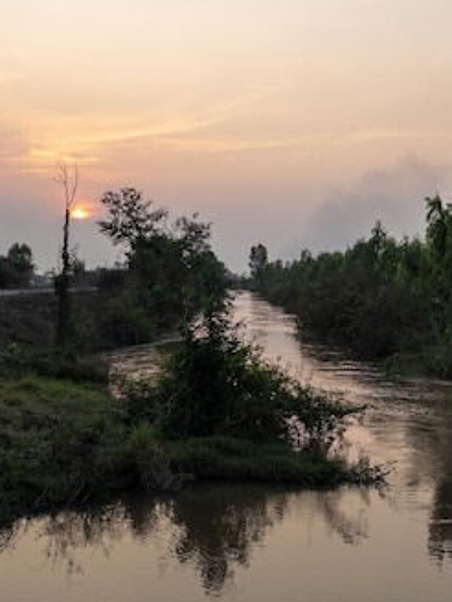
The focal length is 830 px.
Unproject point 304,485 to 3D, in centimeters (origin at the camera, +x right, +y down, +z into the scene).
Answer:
(132, 309, 1413)

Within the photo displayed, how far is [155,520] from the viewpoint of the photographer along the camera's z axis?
12.4 meters

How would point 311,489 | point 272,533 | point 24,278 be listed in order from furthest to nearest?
point 24,278, point 311,489, point 272,533

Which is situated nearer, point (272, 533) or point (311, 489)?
point (272, 533)

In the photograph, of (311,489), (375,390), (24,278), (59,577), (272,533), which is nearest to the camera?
(59,577)

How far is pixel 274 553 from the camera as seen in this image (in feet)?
36.2

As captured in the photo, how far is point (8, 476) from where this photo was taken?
12660 mm

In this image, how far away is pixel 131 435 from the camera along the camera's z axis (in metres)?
14.0

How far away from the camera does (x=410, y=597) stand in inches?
372

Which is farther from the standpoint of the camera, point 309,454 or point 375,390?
point 375,390

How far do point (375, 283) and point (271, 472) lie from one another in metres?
31.1

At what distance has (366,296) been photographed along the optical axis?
1531 inches

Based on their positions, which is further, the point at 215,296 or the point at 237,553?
the point at 215,296

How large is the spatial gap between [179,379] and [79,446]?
9.39 ft

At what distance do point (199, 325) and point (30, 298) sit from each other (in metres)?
20.3

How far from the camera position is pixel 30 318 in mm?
32759

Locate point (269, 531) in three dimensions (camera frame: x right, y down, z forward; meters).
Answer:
(0.62, 3.26, 11.98)

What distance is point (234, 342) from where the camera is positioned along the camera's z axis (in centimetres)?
1625

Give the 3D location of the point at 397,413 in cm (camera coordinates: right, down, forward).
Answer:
(428, 281, 2080)

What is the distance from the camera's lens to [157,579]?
1010cm

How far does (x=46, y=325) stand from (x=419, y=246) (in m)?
24.5

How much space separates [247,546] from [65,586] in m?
2.62

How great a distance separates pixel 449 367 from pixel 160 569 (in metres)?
18.2
